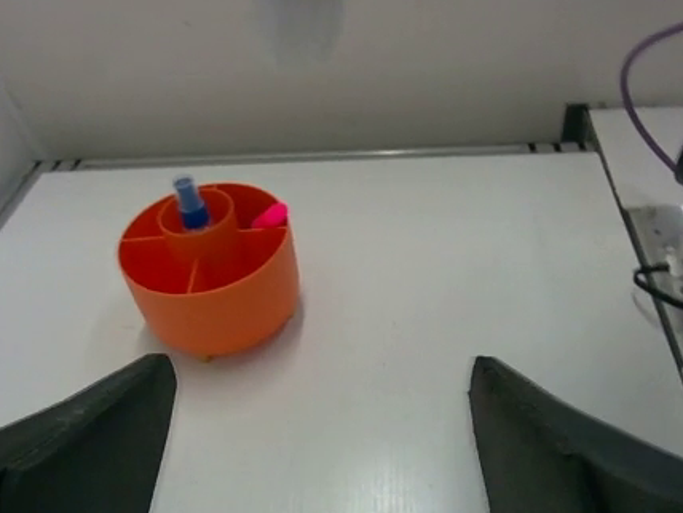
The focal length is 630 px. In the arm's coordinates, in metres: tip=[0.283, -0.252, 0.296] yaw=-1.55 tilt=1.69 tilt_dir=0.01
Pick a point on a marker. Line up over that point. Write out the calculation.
Marker: pixel (195, 213)
Going straight down, the gripper lands: below the picture
Gap right in the picture ~ -0.130 m
Gap up in the picture ~ 0.302 m
Picture right, in the arm's axes = (cos(yaw), sin(yaw)) = (cos(-1.55), sin(-1.55)) = (0.021, -1.000)
Picture up, in the arm's axes = (-sin(yaw), cos(yaw)) = (1.000, 0.021)
Move = gap right * picture right + gap up * picture up = -0.130 * (0.021, -1.000) + 0.302 * (1.000, 0.021) = (0.299, 0.136) m
Goal = tip + move = (0.283, -0.252) + (0.299, 0.136) = (0.582, -0.116) m
Length of the move = sqrt(0.299**2 + 0.136**2) = 0.328 m
Lined up before moving (within 0.02 m)? 0.328 >= 0.02, so no
